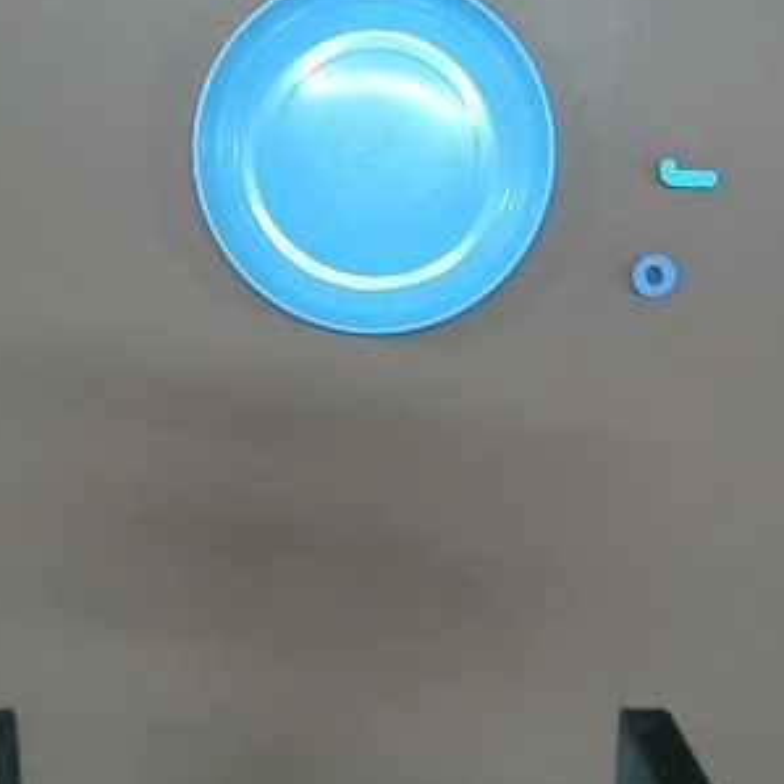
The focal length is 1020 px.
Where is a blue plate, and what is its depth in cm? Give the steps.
Location: (373, 119)
Edge pixels: (247, 22), (502, 278)
Apparent size = √((502 − 247)² + (278 − 22)²) = 361 px
Actual size ≈ 19.6 cm
Distance from the camera = focal length × actual size ÷ apparent size = 1020 × 19.6 ÷ 361 = 55.4 cm
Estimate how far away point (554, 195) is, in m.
0.582
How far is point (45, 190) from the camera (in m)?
0.578
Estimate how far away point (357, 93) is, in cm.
56.5
